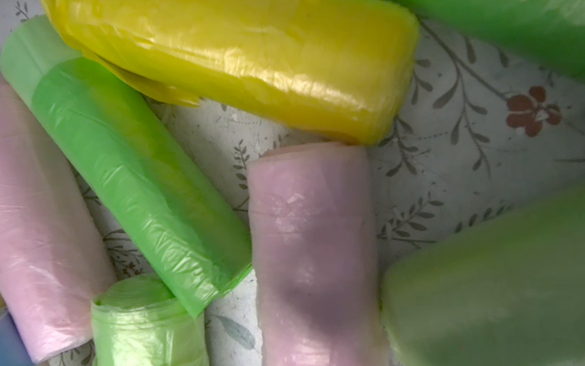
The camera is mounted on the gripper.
From the lens, the spot at (494, 35) is about 0.123 m away.
In camera coordinates, the spot at (23, 43) has a depth of 0.153 m.
The spot at (111, 204) has a depth from the camera of 0.147 m.
The camera is separated from the spot at (61, 241) by 0.162 m.
The spot at (184, 330) appears at a camera distance of 0.149 m.
Comparing how far the spot at (238, 347) and the spot at (490, 253) are from the camera, the farther is the spot at (238, 347).
